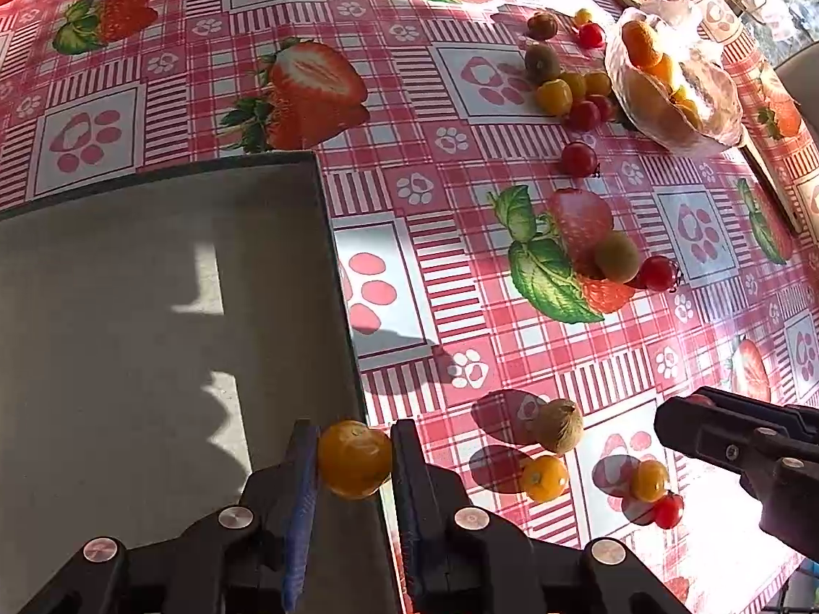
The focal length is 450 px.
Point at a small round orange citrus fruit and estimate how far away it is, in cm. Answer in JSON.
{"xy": [354, 459], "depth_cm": 11.1}
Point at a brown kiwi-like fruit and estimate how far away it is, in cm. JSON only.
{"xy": [559, 425], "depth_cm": 18.2}
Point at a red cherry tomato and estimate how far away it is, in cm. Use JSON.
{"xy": [669, 510], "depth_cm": 18.3}
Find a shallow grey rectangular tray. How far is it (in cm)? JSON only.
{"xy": [119, 295], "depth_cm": 19.1}
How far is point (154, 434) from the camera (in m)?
0.178
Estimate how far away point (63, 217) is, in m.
0.177
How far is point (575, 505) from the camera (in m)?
0.194
